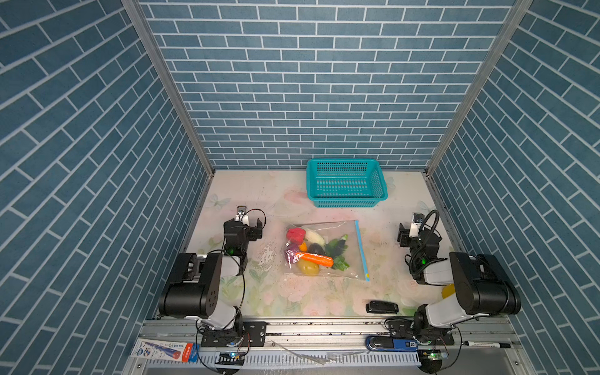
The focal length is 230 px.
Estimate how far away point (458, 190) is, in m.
1.045
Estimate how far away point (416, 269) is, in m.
0.725
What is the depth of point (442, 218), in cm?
105.1
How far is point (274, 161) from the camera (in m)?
1.223
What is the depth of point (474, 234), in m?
0.944
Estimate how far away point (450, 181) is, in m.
1.102
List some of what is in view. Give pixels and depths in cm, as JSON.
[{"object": "yellow potato toy", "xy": [309, 269], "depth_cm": 85.3}, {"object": "green leafy vegetable toy", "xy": [339, 263], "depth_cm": 85.4}, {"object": "teal plastic basket", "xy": [331, 182], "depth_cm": 118.5}, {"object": "clear zip top bag", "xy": [312, 249], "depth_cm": 89.1}, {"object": "black avocado toy", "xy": [314, 247], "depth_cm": 89.5}, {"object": "orange carrot toy", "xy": [323, 261], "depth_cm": 84.1}]
